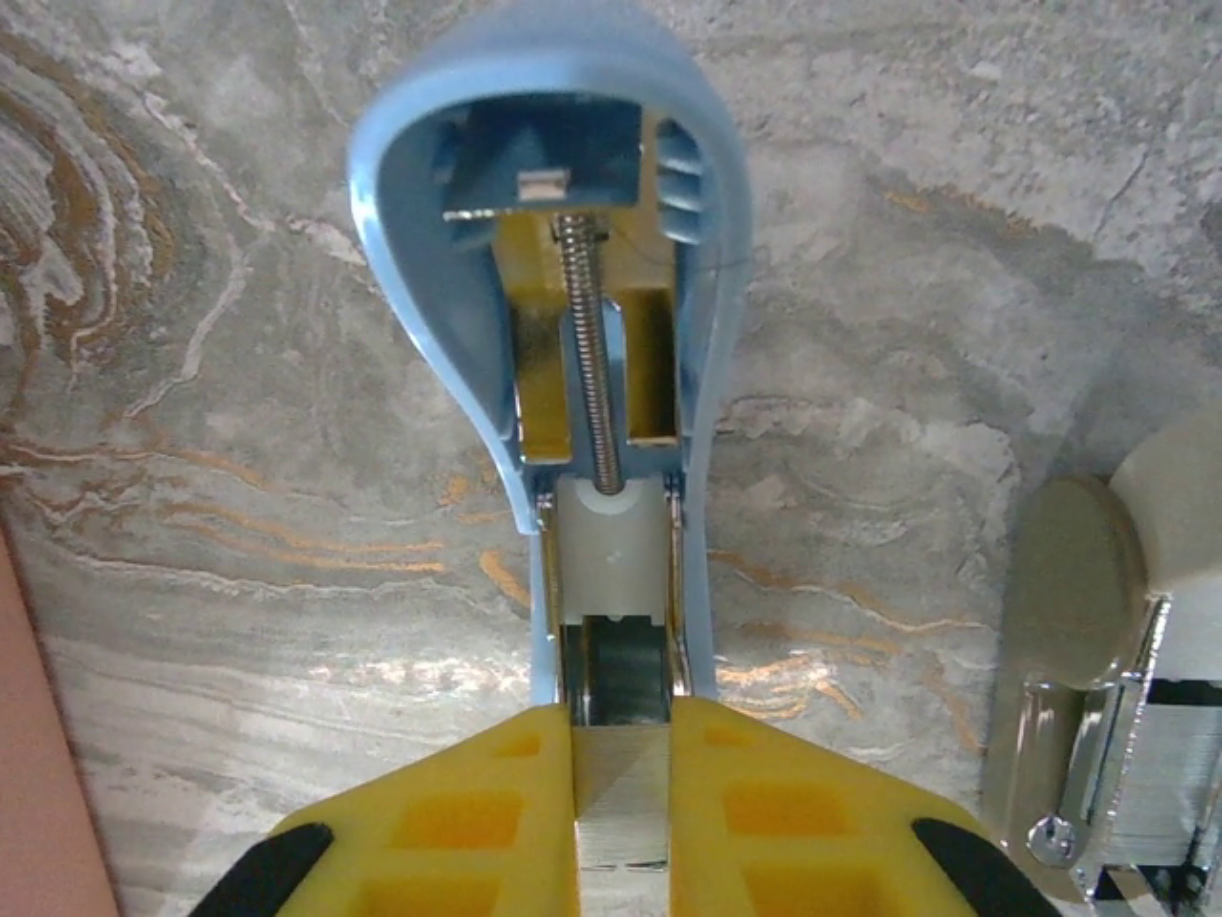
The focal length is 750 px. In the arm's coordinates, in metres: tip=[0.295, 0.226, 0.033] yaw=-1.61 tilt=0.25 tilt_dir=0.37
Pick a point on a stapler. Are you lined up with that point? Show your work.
Stapler: pixel (443, 365)
Going straight down, the gripper lands at: (621, 741)
Gap right in the picture ≈ -0.012 m
Gap up in the picture ≈ 0.050 m
Picture right, in the arm's axes = (cos(yaw), sin(yaw)) = (cos(-1.61), sin(-1.61)) = (-0.039, -0.999)
Picture up, in the arm's axes = (-sin(yaw), cos(yaw)) = (0.999, -0.039)
Move = gap right * picture right + gap up * picture up = -0.012 * (-0.039, -0.999) + 0.050 * (0.999, -0.039) = (0.050, 0.010) m
Goal = tip + move = (0.295, 0.226) + (0.050, 0.010) = (0.345, 0.236) m
Distance to move = sqrt(0.050^2 + 0.010^2) = 0.051 m
Lined up (within 0.02 m)? 0.051 >= 0.02, so no
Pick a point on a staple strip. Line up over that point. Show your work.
Staple strip: pixel (621, 841)
Going straight down, the gripper lands at: (621, 741)
Gap right in the picture ≈ 0.000 m
Gap up in the picture ≈ -0.009 m
Picture right, in the arm's axes = (cos(yaw), sin(yaw)) = (cos(-1.61), sin(-1.61)) = (-0.039, -0.999)
Picture up, in the arm's axes = (-sin(yaw), cos(yaw)) = (0.999, -0.039)
Move = gap right * picture right + gap up * picture up = 0.000 * (-0.039, -0.999) + (-0.009) * (0.999, -0.039) = (-0.009, 0.000) m
Goal = tip + move = (0.295, 0.226) + (-0.009, 0.000) = (0.286, 0.226) m
Distance to move = sqrt((-0.009)^2 + 0.000^2) = 0.009 m
Already lined up (within 0.02 m)? 0.009 < 0.02, so yes
